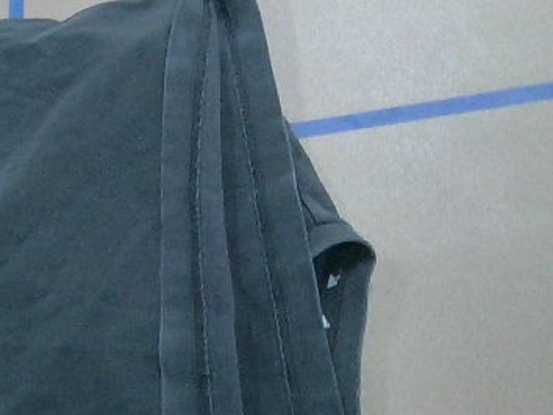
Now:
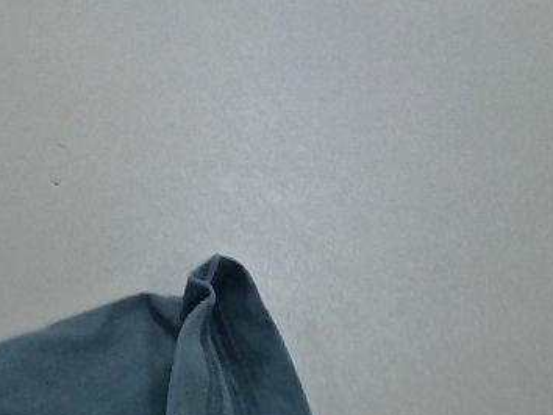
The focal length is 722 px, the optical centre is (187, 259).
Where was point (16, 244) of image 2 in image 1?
out of view
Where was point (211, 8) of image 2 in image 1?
out of view
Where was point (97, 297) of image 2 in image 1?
out of view
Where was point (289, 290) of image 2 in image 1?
out of view
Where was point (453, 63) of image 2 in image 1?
out of view
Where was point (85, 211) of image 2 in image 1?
out of view
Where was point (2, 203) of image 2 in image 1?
out of view
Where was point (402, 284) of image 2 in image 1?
out of view
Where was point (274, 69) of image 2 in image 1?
out of view
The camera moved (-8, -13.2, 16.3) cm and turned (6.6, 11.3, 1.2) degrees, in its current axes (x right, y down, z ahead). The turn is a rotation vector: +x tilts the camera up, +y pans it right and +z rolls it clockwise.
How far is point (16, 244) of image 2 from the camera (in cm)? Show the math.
Same point in image 1: out of view, so can't triangulate
Estimated depth ≈ 29.4 cm
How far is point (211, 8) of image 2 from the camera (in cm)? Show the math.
Same point in image 1: out of view, so can't triangulate
Estimated depth ≈ 37.5 cm
